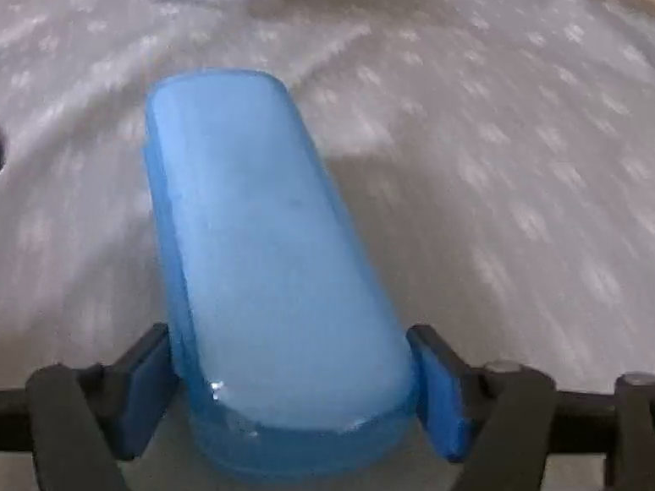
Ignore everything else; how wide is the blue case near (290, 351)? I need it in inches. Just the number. 1.7
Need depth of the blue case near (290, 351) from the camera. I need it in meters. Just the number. 0.115
